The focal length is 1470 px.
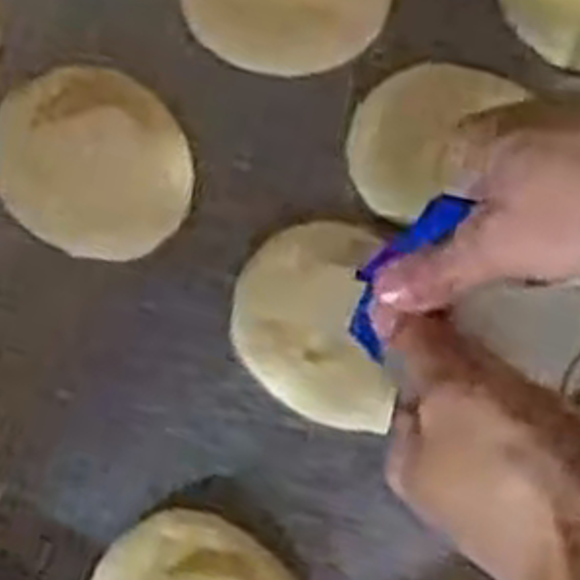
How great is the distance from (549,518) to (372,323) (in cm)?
11.1

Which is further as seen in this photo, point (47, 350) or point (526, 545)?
point (47, 350)

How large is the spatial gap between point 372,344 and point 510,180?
8.7cm

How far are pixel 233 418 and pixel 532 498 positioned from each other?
0.478 ft

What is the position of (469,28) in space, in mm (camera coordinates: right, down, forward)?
(70, -102, 577)

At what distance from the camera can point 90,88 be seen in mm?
543

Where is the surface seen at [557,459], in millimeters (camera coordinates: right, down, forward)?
(77, 49, 434)

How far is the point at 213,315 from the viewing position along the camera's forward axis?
0.556m

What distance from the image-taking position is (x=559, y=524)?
0.424 m

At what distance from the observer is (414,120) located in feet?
1.820

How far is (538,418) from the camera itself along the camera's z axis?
44.5 cm

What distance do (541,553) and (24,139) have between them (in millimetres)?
244

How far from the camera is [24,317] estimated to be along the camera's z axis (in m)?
0.545

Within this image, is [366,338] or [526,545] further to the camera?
[366,338]

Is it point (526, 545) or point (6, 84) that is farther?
point (6, 84)

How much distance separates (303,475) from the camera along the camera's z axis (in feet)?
1.765

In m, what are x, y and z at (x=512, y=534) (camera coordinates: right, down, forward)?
(0.064, 0.070, 0.431)

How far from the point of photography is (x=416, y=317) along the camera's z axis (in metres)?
0.502

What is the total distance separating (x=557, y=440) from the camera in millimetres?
438

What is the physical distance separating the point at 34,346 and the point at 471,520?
187 mm

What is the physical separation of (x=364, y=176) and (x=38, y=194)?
123mm
